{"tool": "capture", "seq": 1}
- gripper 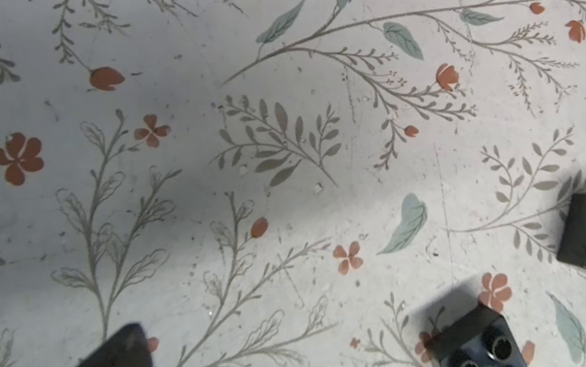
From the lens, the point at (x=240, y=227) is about 19.1 cm away.
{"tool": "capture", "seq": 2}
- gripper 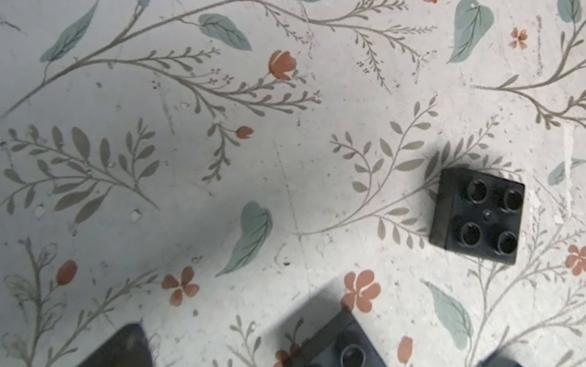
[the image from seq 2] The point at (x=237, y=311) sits 18.7 cm from the camera.
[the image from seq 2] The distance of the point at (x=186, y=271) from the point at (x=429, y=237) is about 9.7 cm.
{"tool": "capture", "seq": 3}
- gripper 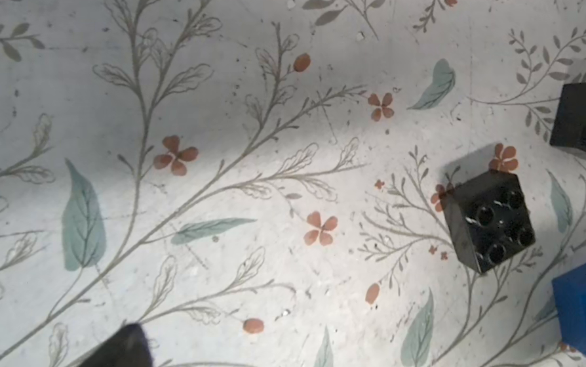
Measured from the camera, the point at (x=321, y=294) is 19.4 cm away.
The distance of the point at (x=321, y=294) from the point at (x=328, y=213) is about 3.1 cm.
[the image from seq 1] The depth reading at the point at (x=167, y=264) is 19.1 cm.
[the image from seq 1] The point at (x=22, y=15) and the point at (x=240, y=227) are 11.4 cm apart.
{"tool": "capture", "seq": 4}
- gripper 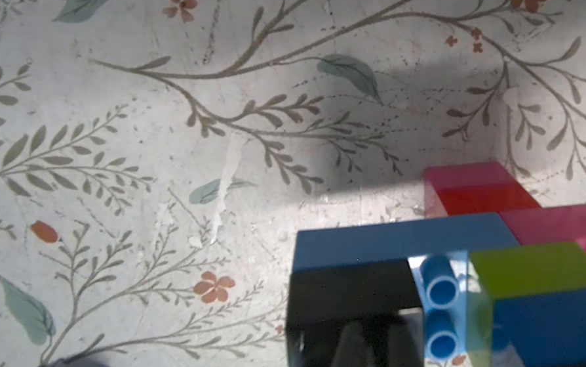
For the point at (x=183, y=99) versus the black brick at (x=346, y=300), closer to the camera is the black brick at (x=346, y=300).
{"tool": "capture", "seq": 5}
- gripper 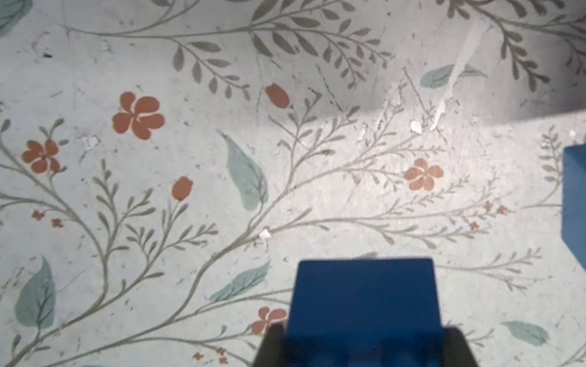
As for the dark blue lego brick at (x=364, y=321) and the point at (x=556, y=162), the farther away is the point at (x=556, y=162).
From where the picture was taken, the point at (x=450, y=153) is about 16.3 cm away.
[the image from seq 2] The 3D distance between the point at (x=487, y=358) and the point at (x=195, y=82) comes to 16.3 cm.
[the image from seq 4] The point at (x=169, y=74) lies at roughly 16.3 cm from the camera.
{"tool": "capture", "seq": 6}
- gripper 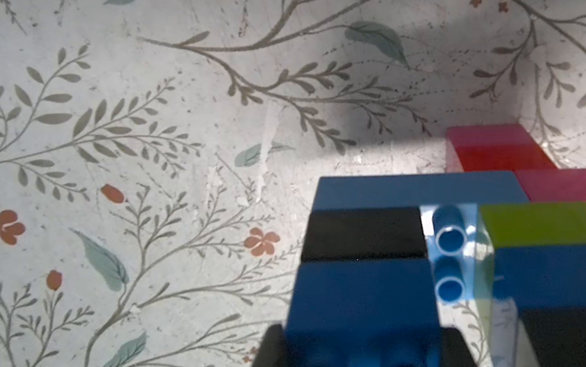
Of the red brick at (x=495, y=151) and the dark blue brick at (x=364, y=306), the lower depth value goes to the dark blue brick.
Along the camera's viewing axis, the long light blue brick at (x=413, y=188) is 13.0 cm out.
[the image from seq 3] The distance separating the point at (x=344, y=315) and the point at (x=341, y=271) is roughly 1.7 cm.
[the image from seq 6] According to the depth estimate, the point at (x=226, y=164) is 19.1 cm from the camera.
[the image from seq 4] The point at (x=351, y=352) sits 8.8 cm from the camera.
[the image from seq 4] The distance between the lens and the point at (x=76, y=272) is 19.4 cm.
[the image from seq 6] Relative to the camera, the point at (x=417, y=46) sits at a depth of 15.8 cm.
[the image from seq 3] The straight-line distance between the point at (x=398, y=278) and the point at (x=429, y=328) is 2.7 cm.
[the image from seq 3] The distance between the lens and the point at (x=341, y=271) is 19.4 cm.
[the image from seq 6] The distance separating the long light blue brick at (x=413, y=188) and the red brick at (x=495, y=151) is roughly 4.0 cm.
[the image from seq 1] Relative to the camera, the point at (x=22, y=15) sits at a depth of 19.0 cm.
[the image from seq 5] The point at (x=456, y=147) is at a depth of 16.1 cm.
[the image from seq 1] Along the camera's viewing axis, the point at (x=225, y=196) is 19.1 cm out.
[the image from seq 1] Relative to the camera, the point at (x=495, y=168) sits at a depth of 19.4 cm.
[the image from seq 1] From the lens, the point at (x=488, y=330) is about 17.5 cm away.
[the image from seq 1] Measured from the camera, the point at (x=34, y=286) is 19.0 cm away.
